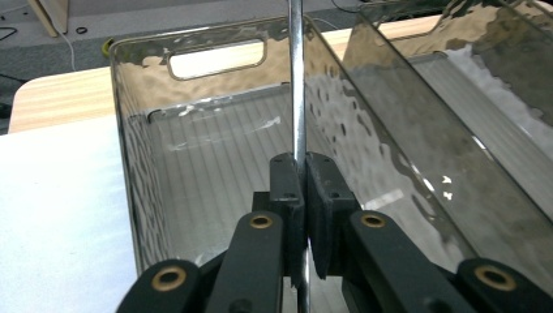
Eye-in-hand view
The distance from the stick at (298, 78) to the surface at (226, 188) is 13.7 cm.
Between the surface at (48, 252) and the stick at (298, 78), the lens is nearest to the stick at (298, 78).
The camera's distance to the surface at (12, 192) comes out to 21.1 cm.
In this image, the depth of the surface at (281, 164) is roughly 9.5 cm.
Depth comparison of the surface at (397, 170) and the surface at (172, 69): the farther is the surface at (172, 69).
